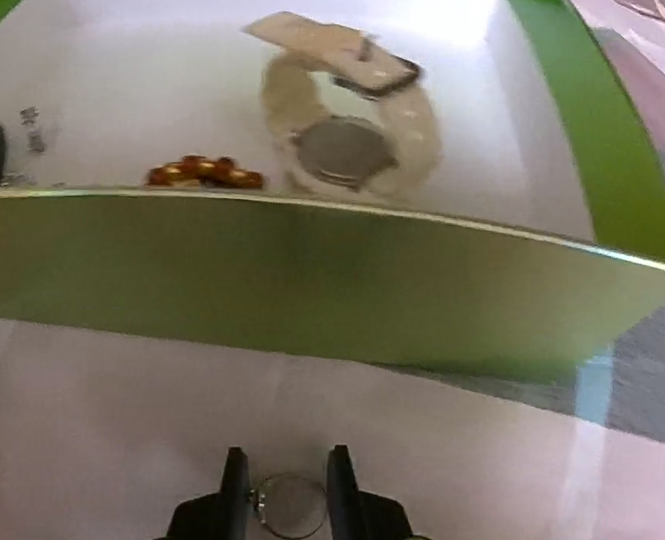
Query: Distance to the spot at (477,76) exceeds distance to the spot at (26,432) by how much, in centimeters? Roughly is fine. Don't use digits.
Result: Eleven centimetres.
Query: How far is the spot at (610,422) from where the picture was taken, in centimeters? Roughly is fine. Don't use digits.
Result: Fourteen centimetres.
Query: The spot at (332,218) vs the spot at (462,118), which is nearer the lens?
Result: The spot at (332,218).
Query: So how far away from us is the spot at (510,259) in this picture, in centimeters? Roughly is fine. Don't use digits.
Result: Nine centimetres.
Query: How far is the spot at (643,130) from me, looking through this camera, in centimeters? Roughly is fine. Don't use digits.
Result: Eleven centimetres.
